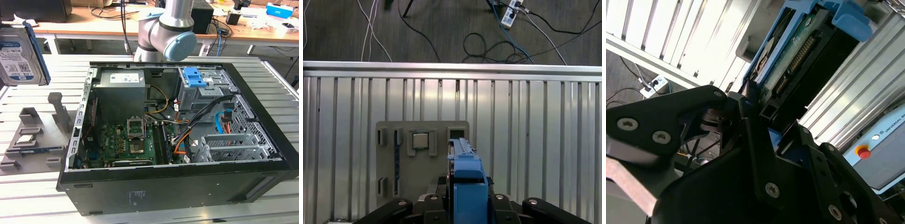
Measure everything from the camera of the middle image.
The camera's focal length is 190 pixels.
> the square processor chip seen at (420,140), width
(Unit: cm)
Roughly 3.2 cm
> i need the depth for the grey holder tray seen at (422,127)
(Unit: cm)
Roughly 41.0 cm
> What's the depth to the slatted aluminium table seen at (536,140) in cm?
Roughly 41.8 cm
